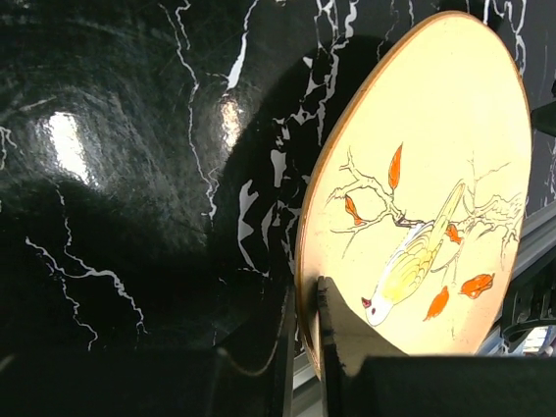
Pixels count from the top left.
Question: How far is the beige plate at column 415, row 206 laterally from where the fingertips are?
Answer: Close to 5.4 cm right.

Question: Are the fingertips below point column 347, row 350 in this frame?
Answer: No.

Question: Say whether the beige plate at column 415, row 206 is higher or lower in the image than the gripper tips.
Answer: In the image, the beige plate at column 415, row 206 appears higher than the gripper tips.

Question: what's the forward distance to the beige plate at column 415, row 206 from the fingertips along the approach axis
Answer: Still 6.1 cm.

